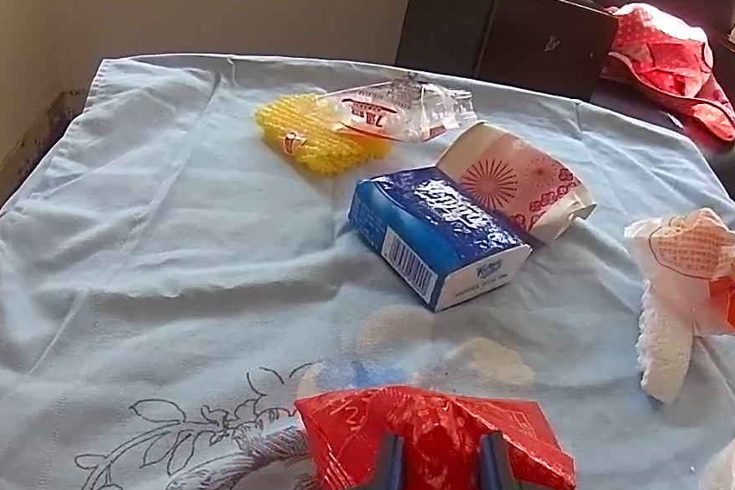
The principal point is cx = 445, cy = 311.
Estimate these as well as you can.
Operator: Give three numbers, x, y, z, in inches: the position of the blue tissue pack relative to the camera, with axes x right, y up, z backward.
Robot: (0.1, 1.2, -8.8)
